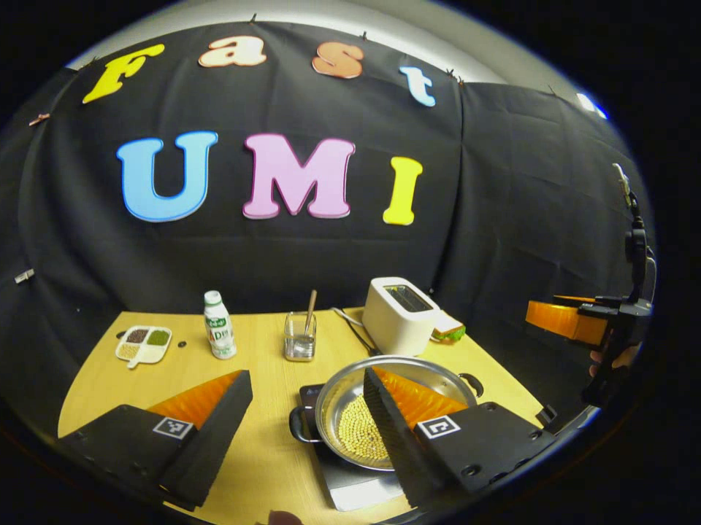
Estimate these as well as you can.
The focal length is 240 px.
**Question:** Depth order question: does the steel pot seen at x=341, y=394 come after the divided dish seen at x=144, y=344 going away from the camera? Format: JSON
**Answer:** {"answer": false}

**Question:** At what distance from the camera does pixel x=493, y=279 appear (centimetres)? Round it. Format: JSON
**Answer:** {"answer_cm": 94}

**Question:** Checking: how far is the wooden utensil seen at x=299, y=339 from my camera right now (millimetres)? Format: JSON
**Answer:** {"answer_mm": 517}

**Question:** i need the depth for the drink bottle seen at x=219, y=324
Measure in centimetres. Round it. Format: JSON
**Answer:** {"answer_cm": 44}

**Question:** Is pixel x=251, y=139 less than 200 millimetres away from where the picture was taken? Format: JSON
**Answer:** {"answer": false}

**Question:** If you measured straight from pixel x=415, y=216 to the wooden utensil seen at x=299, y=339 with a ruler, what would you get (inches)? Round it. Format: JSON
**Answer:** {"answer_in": 28}

